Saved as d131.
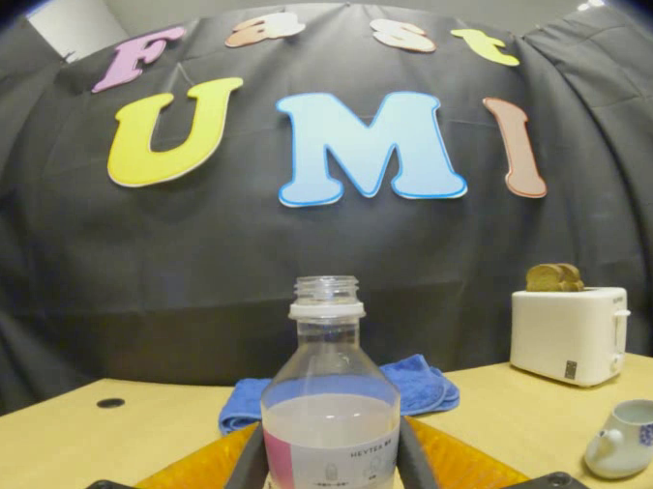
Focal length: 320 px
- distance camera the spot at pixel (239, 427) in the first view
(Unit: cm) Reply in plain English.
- The image puts the spot at pixel (239, 427) in the first view at a depth of 33.0 centimeters.
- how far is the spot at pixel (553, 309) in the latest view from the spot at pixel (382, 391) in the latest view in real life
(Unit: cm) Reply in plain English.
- The straight-line distance between the spot at pixel (382, 391) in the latest view and the spot at pixel (553, 309) in the latest view is 45.8 centimeters.
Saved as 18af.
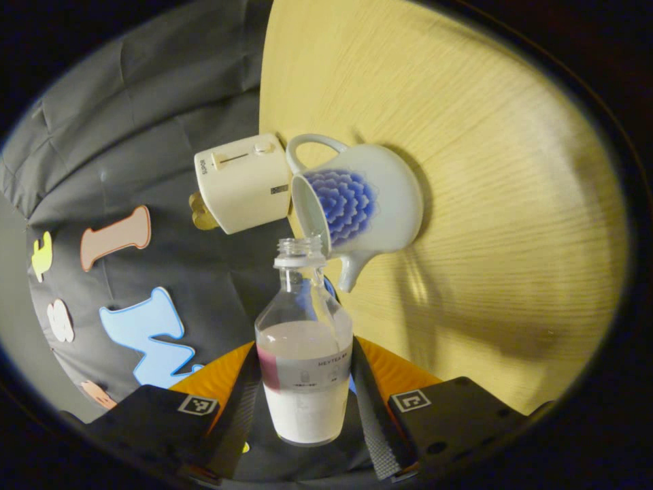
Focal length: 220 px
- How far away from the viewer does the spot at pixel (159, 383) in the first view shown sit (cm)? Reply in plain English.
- The spot at pixel (159, 383) in the first view shown is at a depth of 52.5 centimeters.
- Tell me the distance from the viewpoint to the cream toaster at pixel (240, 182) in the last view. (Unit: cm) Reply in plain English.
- The cream toaster at pixel (240, 182) in the last view appears at a camera distance of 29.1 centimeters.
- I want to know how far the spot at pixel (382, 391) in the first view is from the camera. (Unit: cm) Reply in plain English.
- Relative to the camera, the spot at pixel (382, 391) in the first view sits at a depth of 10.4 centimeters.
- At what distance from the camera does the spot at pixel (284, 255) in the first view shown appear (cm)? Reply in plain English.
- Seen from the camera, the spot at pixel (284, 255) in the first view shown lies at a depth of 54.6 centimeters.
